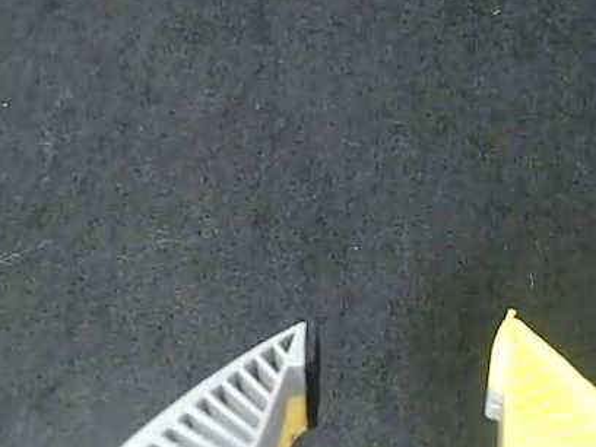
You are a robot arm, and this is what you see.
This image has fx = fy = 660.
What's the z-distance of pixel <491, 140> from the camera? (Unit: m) Pixel <491, 140> sits about 0.176m away.
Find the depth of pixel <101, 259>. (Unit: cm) Around 19.3cm.
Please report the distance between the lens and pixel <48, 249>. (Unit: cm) Pixel <48, 249> sits about 19.6cm away.
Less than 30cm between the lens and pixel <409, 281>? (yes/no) Yes.
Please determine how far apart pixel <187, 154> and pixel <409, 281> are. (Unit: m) About 0.073m, straight-line.
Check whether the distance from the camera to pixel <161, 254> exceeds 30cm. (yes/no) No.
